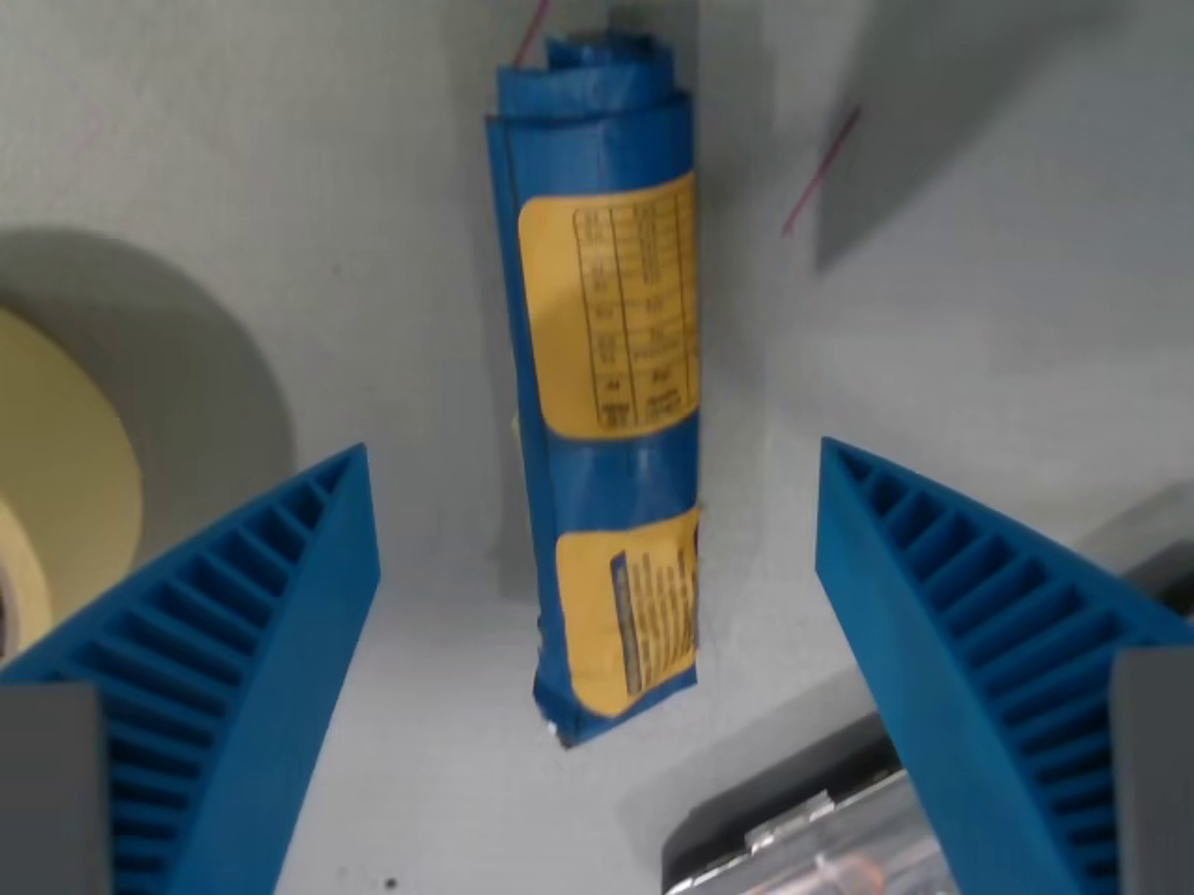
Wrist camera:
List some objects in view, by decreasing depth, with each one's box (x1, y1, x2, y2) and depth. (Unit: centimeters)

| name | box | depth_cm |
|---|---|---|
| clear plastic case | [668, 770, 959, 895] | 29.0 |
| masking tape roll | [0, 310, 142, 658] | 23.2 |
| rolled blue wrapper | [487, 34, 700, 746] | 19.8 |

